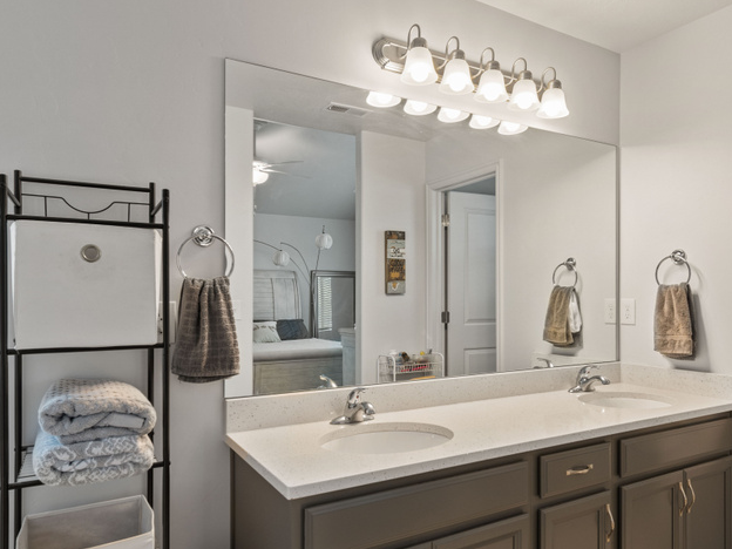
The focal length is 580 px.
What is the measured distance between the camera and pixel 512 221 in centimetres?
247

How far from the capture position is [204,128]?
71.4 inches

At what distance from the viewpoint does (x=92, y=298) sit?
1390 mm

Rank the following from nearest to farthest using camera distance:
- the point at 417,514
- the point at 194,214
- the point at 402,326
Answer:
1. the point at 417,514
2. the point at 194,214
3. the point at 402,326

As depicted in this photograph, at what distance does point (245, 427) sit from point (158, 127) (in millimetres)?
937

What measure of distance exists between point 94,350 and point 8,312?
1.03 feet

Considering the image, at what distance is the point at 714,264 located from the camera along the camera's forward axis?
2349 millimetres

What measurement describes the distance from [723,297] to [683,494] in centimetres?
82

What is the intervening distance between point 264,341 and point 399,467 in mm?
658

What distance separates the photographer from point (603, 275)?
2690mm

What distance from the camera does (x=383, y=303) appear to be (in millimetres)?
2099

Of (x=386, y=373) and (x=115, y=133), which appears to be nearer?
(x=115, y=133)

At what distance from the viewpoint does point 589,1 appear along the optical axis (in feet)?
7.72

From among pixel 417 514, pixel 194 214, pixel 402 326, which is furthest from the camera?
pixel 402 326

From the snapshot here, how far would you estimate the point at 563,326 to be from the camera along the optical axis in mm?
2579

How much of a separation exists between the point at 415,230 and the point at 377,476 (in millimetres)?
1047

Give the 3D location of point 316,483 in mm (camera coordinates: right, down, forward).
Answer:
(-114, 483, 1300)

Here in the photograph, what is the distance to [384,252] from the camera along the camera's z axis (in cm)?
211

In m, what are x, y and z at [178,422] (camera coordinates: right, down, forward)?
(-0.55, 0.44, 1.70)

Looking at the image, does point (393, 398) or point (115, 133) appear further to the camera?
point (393, 398)

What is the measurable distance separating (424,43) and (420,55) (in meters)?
0.05

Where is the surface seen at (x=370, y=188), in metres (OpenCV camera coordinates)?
(0.02, -0.30, 2.10)
